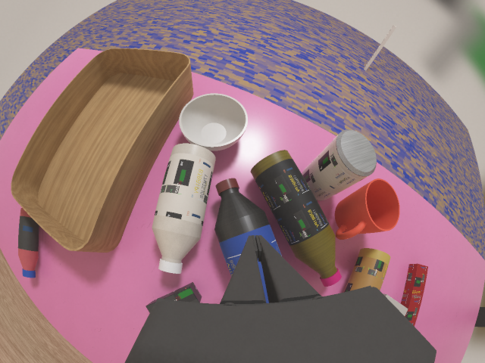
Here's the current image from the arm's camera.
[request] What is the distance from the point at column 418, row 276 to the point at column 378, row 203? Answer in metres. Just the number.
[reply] 0.22
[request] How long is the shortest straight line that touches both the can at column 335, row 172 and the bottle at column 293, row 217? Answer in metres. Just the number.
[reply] 0.01
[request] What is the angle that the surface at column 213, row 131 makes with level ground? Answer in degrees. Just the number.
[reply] 0
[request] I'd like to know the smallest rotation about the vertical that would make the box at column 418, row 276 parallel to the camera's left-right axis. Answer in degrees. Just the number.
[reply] 70
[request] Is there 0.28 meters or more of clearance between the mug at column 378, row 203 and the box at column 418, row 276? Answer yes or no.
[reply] No
